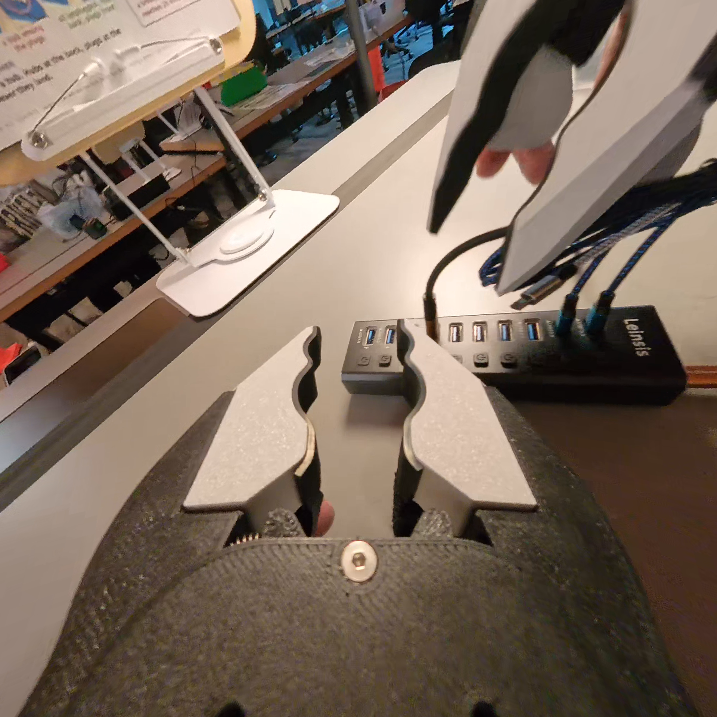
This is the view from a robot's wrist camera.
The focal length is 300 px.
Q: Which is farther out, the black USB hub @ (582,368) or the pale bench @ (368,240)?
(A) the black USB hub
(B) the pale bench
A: B
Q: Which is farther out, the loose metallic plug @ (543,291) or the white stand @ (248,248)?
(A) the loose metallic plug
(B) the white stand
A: B
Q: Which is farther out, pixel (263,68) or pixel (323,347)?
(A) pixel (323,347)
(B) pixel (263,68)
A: B
